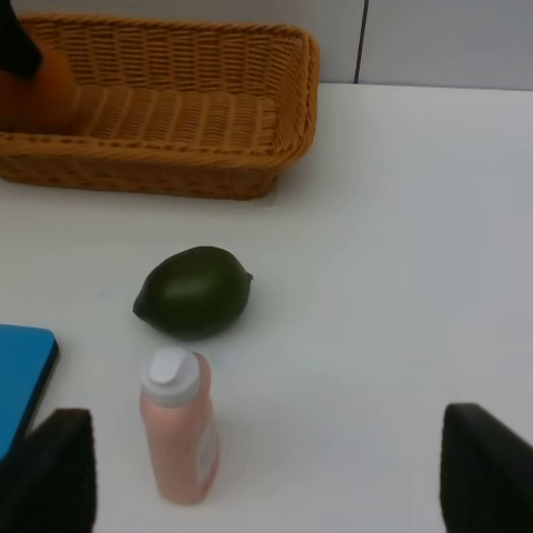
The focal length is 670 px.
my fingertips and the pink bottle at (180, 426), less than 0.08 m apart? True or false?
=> False
